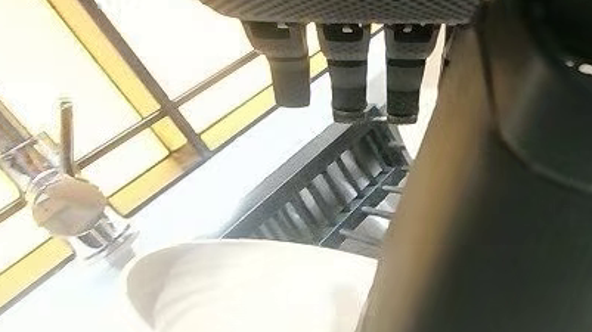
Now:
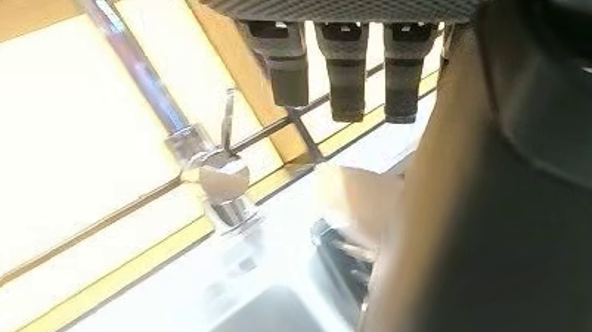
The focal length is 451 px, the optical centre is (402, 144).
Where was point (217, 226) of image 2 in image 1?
[78, 249]
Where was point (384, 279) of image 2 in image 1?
on the gripper
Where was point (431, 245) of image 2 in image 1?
on the gripper
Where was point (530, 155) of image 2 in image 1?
on the gripper
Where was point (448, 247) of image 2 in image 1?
on the gripper
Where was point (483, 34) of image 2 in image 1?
on the gripper
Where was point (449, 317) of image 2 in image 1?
on the gripper
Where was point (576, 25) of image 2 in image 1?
on the gripper
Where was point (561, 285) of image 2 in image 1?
on the gripper
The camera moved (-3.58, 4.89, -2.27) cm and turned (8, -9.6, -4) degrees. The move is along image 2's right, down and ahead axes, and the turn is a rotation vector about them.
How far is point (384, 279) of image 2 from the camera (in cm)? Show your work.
Same point in image 1: it moves with the camera, so can't triangulate
Estimated depth ≈ 7.5 cm
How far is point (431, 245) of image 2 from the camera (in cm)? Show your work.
Same point in image 1: it moves with the camera, so can't triangulate
Estimated depth ≈ 6.3 cm
